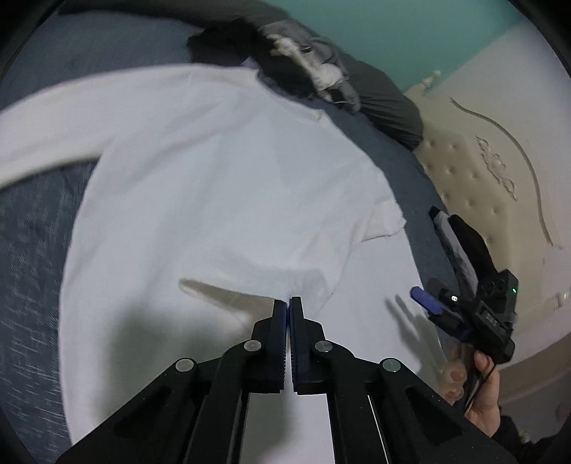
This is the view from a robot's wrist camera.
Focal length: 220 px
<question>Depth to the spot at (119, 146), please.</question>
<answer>The depth is 4.9 in.</answer>
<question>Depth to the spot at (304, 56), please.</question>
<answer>The depth is 17.6 in.</answer>
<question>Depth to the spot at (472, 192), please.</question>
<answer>The depth is 28.3 in.</answer>
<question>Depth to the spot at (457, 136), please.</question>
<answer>The depth is 30.2 in.</answer>
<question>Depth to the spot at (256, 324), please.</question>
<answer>The depth is 3.8 in.</answer>
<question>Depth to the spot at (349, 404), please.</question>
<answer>The depth is 1.8 in.</answer>
